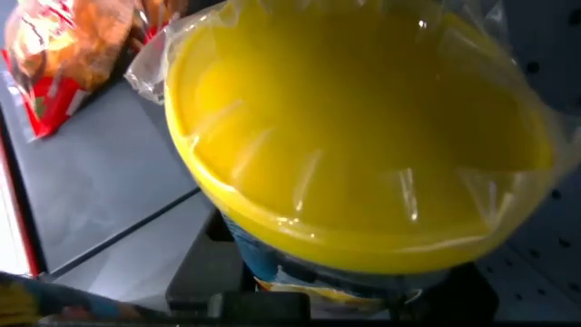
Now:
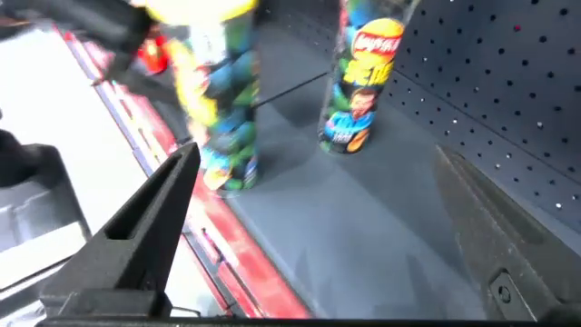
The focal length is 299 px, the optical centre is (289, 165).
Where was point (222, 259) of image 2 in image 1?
out of view
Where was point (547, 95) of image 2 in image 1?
out of view
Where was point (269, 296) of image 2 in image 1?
out of view
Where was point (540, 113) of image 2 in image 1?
out of view
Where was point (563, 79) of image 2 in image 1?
out of view
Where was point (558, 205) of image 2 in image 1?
out of view
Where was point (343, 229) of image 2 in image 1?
out of view
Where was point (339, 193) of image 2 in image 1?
out of view
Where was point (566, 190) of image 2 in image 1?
out of view
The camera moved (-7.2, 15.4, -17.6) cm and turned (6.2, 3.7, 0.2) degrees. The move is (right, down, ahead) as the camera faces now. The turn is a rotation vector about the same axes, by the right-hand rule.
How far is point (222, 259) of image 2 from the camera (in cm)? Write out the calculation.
Same point in image 1: out of view, so can't triangulate
Depth ~ 31.9 cm
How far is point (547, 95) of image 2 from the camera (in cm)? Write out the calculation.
Same point in image 1: out of view, so can't triangulate
Depth ~ 30.2 cm
